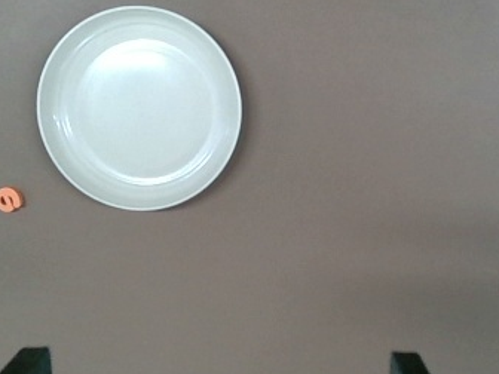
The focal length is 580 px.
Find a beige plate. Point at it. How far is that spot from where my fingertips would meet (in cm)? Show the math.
Where the fingertips would meet: at (225, 364), depth ≈ 16.4 cm
Beige plate: at (140, 107), depth ≈ 57.7 cm
Forward = object depth - fingertip depth = 57.7 - 16.4 = 41.3 cm
Right of the fingertips ≈ -11.3 cm
Down from the fingertips ≈ -10.8 cm
Distance = sqrt(forward^2 + right^2 + down^2) = sqrt(41.3^2 + (-11.3)^2 + (-10.8)^2) = 44.2 cm
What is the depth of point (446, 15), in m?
0.568
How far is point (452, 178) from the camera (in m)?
0.590
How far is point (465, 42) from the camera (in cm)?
57.1
